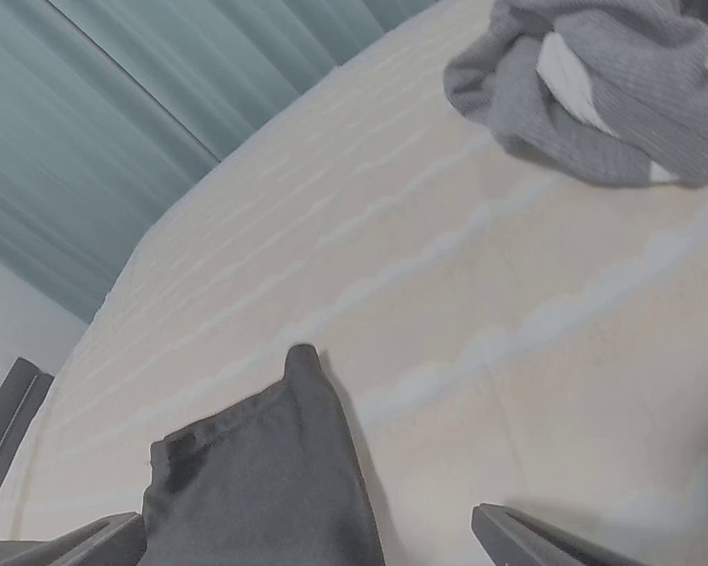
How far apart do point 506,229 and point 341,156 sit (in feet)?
0.85

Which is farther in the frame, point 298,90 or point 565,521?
point 298,90

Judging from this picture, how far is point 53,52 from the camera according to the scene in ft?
3.40

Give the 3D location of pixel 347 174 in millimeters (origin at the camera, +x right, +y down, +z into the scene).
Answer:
(-5, -103, 343)

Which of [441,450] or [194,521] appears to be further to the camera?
[194,521]

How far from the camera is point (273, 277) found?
0.29 m

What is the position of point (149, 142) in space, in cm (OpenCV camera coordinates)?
(-82.3, -61.3, 131.9)

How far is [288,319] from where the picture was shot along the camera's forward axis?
239 mm

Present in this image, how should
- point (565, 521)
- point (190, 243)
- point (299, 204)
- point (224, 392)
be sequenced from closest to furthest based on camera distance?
point (565, 521)
point (224, 392)
point (299, 204)
point (190, 243)

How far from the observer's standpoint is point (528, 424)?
112 millimetres

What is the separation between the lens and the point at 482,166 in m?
0.22

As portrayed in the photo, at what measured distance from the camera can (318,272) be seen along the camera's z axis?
25.7cm

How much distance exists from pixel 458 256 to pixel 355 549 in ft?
0.47

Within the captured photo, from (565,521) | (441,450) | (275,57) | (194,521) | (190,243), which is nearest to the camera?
(565,521)

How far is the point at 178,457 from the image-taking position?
0.615 feet

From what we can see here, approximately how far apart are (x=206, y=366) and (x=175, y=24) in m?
1.35

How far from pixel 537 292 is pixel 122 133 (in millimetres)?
1675

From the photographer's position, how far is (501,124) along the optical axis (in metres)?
0.19

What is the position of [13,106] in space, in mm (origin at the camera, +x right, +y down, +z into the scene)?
(-1498, -891, 1134)

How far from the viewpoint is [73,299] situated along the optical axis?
1.96 meters

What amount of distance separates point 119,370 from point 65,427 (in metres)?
0.19

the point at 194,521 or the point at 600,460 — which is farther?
the point at 194,521

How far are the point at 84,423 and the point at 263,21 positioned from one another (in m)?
1.28
